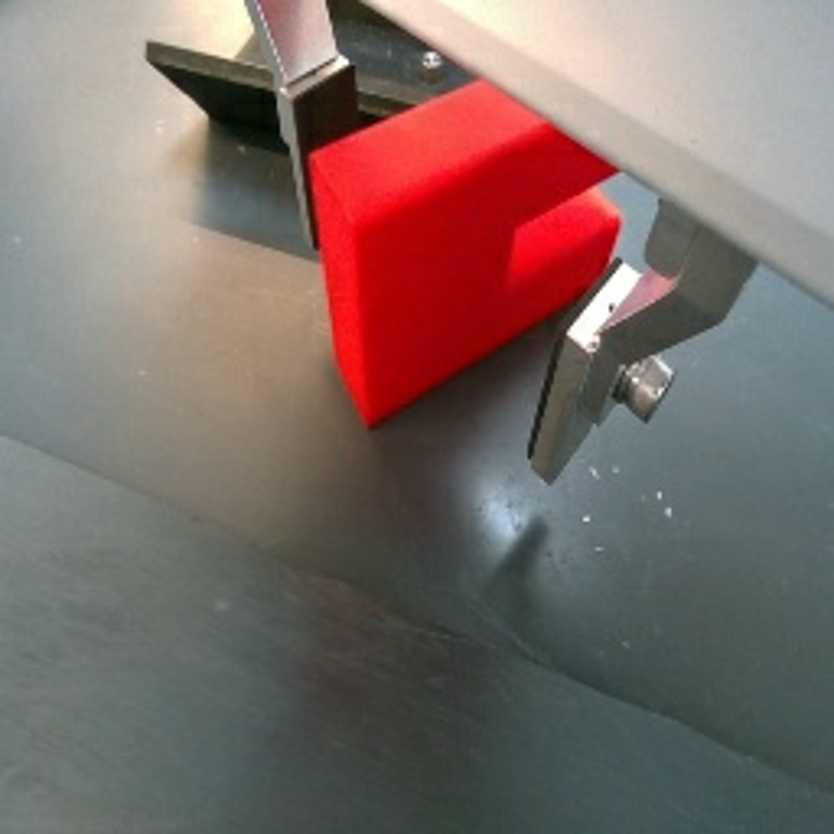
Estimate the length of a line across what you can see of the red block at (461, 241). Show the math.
Real size ≈ 6.8 cm
Edge pixels: (400, 118), (509, 337)
Size in pixels = √((509 - 400)² + (337 - 118)²) = 245 px
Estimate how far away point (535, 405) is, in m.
0.169
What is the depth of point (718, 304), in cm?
8.5
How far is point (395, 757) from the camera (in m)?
0.090
